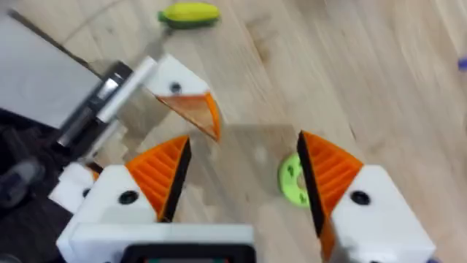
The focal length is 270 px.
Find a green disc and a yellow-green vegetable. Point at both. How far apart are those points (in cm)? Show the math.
Green disc: pixel (292, 179), depth: about 43.0 cm
Yellow-green vegetable: pixel (190, 14), depth: about 39.9 cm
Offset in the image plane: about 29.9 cm
Depth offset = 43.0 - 39.9 = 3.1 cm
Straight-line distance = sqrt(offset in the image plane^2 + depth offset^2) = sqrt(29.9^2 + 3.1^2) = 30.1 cm
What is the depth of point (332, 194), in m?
0.118
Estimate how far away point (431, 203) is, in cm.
47.1
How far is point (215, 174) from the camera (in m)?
0.441
